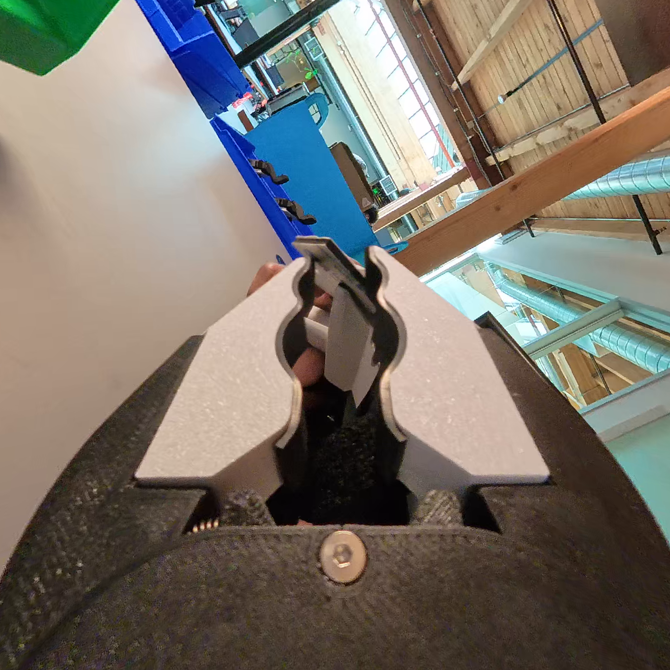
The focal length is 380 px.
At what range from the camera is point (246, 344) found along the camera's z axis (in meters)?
0.09

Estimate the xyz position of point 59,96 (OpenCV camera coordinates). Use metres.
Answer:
(-0.182, -0.159, 0.240)

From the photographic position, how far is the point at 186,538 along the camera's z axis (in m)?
0.06

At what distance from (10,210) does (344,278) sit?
153 mm

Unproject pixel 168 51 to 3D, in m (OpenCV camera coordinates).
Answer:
(-0.275, -0.470, 0.589)

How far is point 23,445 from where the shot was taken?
13.3 centimetres

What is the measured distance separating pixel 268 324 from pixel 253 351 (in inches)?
0.42

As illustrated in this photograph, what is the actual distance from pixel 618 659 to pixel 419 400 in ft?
0.14

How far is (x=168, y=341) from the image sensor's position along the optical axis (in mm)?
228

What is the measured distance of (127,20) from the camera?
44.7 cm

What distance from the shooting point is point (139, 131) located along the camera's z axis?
1.065ft

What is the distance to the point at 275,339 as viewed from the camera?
0.09 metres

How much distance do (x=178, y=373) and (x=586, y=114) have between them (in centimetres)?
429.7

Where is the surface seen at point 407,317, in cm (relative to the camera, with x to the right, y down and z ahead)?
(1.9, -0.5, 9.8)

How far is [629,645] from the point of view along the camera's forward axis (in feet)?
0.15

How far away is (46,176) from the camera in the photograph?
198mm
